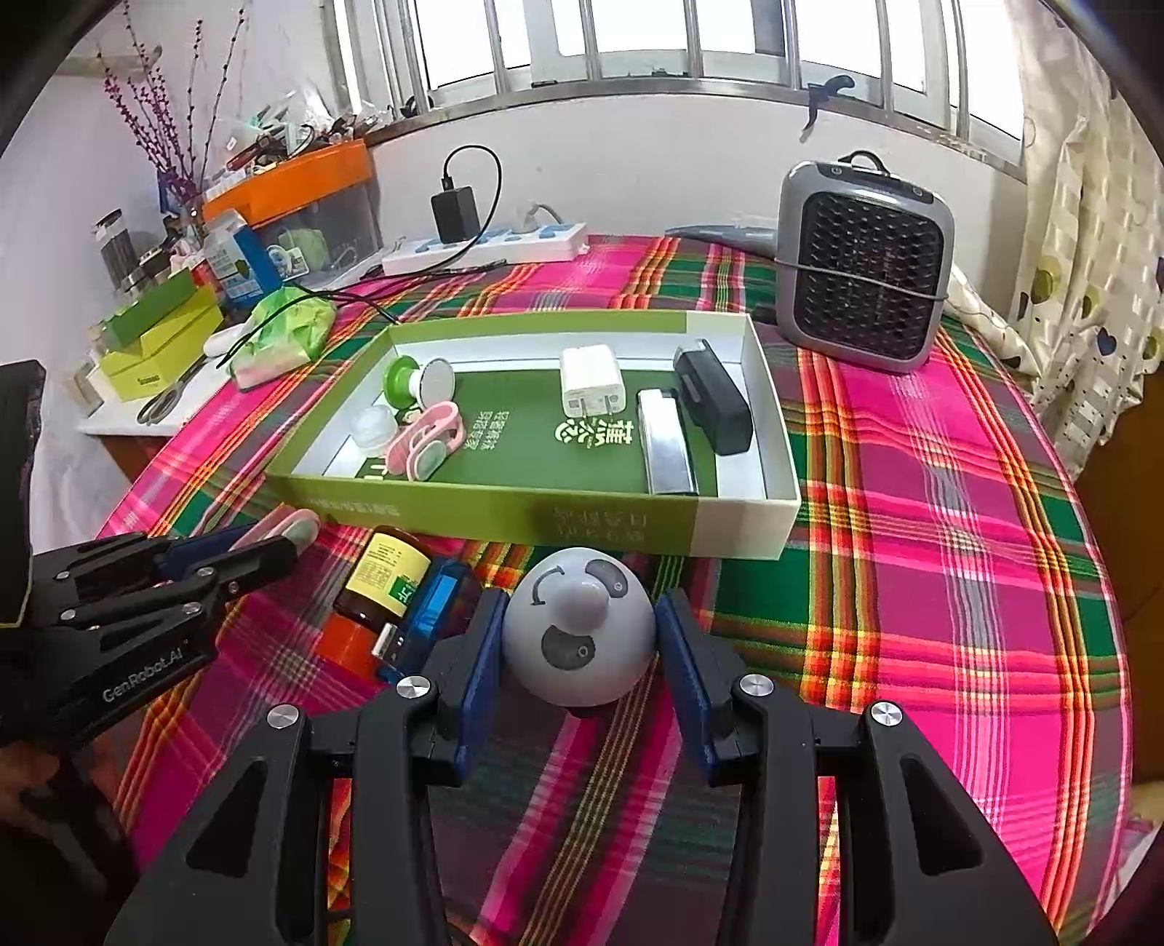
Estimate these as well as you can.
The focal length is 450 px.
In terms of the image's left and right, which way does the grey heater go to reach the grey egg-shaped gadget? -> Left.
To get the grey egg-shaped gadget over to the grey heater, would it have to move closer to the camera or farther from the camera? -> Farther.
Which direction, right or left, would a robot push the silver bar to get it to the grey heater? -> Right.
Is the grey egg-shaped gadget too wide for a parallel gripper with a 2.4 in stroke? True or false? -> False.
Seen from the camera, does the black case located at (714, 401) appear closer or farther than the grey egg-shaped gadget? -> Farther.
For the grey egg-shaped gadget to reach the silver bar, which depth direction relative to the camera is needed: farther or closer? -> Farther.
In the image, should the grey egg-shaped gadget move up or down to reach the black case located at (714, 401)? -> Up.
